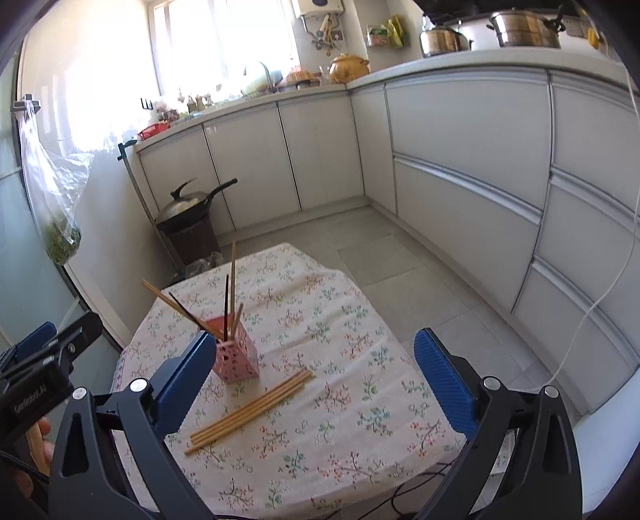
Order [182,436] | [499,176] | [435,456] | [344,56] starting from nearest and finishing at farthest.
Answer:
[435,456]
[182,436]
[499,176]
[344,56]

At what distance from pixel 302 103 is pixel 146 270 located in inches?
44.14

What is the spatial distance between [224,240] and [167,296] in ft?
2.626

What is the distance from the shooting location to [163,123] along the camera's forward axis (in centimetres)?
106.3

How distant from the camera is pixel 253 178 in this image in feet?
4.089

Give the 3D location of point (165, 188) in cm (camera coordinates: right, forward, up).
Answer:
(-82.1, 112.1, 41.5)

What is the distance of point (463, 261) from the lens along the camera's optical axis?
2.429 feet

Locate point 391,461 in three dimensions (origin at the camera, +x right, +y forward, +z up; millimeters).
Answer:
(96, 230, -252)

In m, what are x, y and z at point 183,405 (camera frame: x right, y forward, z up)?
(-0.049, 0.071, -0.052)

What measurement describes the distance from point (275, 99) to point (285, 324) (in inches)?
44.19

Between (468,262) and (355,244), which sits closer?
(468,262)

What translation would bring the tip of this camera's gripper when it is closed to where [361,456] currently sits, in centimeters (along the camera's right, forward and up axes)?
(5.8, 11.8, -21.4)

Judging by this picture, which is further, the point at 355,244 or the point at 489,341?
the point at 355,244

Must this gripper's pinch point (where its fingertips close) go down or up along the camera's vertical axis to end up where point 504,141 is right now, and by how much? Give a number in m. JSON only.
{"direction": "up", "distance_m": 0.331}

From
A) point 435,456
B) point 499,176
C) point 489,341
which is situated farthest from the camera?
point 489,341

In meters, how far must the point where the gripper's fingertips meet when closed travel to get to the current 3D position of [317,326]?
0.337

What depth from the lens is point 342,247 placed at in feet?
3.879

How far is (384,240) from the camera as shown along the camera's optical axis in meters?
1.157

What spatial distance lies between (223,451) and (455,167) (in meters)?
0.885

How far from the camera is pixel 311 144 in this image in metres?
1.218

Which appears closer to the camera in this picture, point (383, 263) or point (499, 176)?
point (499, 176)

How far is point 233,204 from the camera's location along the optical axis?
129.4 centimetres

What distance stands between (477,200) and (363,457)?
686 mm

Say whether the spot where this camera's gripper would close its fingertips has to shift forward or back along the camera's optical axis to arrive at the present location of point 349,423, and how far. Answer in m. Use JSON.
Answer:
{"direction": "forward", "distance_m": 0.163}

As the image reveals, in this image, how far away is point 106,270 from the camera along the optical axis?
2.079ft

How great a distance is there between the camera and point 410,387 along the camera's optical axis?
316mm

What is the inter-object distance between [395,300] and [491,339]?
36.5 cm
